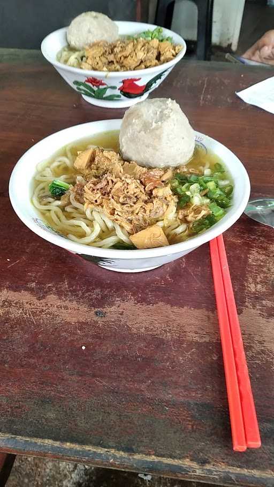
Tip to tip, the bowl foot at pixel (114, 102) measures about 7.3 centimetres.
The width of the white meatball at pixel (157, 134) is 6.1 centimetres.
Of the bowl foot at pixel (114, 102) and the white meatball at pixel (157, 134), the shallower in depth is the white meatball.
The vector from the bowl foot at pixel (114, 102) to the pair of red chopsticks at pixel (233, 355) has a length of 36.9 centimetres.
